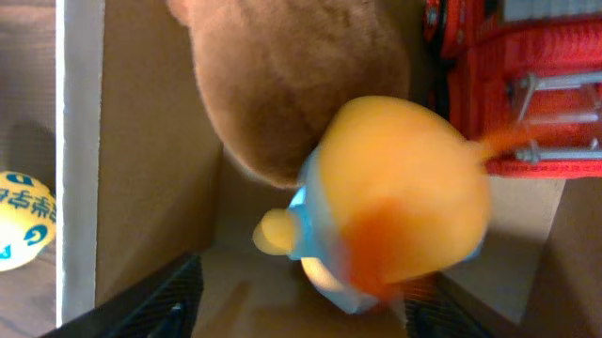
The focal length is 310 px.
Q: Checking: how far is the point at x=411, y=224 from my camera right now?
[A] 0.07 m [B] 0.04 m
A: [A]
Q: Is the point at x=216, y=260 or is the point at x=258, y=152 the farther one from the camera?
[A] the point at x=216, y=260 [B] the point at x=258, y=152
A: [A]
Q: What distance is the orange-and-blue rounded toy at x=395, y=196 from the camera at?
[A] 0.15 m [B] 0.07 m
A: [B]
Q: please estimate depth for the point at x=103, y=83
[A] 0.04 m [B] 0.09 m
A: [B]
Q: need distance the point at x=216, y=260 to the point at x=411, y=224
[A] 0.07 m [B] 0.19 m [C] 0.14 m [D] 0.10 m
A: [C]
